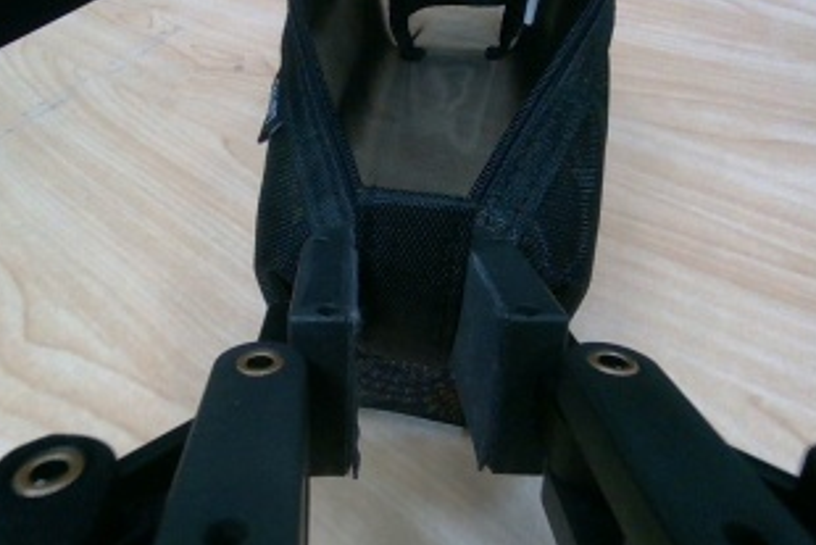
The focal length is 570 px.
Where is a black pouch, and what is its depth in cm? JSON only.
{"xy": [435, 130], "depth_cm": 22.6}
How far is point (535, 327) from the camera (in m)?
0.072
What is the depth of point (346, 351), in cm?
7.4
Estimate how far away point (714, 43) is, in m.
0.267
